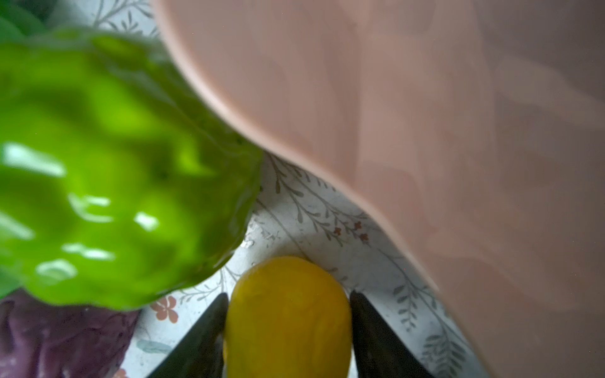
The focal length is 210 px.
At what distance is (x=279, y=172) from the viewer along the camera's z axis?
102 mm

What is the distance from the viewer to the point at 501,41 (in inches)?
3.15

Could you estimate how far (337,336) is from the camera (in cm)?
7.5

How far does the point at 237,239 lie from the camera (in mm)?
69

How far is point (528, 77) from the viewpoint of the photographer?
79mm

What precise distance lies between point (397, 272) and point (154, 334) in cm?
14.3

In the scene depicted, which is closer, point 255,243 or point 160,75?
point 160,75

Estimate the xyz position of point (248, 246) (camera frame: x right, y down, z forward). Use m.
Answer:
(-0.023, 0.030, 0.111)

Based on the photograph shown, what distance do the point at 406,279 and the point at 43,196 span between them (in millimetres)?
129

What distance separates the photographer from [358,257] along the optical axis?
10.6 centimetres

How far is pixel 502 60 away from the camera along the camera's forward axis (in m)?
0.080

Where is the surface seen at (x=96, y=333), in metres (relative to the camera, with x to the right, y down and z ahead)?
(-0.085, 0.061, 0.092)

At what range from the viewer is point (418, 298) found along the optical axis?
10.7cm

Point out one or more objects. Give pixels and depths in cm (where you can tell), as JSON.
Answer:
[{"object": "yellow lemon", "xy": [287, 327], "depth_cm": 7.1}, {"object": "fruit bowl", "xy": [425, 131]}]

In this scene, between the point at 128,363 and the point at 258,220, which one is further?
the point at 128,363

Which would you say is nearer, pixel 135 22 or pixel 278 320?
pixel 278 320

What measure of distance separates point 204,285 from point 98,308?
4.4 cm
